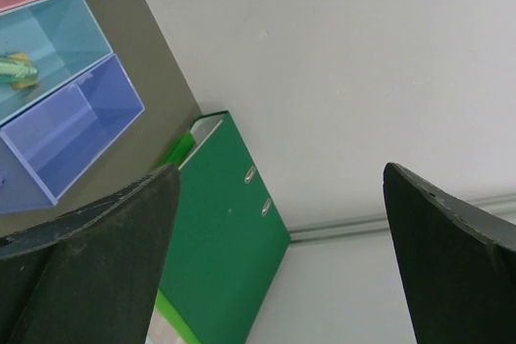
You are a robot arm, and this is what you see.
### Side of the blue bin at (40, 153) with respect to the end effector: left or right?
left

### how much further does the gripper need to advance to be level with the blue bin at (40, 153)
0.142 metres

